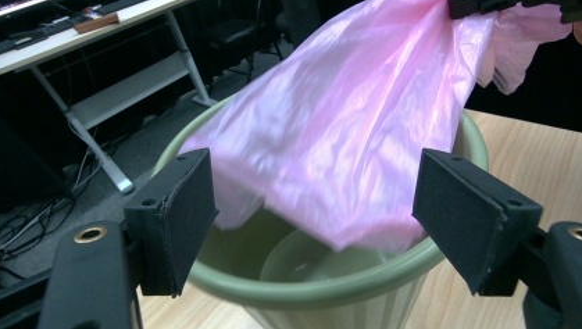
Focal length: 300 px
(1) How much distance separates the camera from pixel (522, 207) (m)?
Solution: 0.07m.
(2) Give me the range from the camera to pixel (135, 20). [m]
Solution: 1.27m.
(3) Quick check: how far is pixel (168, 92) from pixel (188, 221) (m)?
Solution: 2.30m.
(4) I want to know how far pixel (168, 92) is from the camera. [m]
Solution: 2.15m.
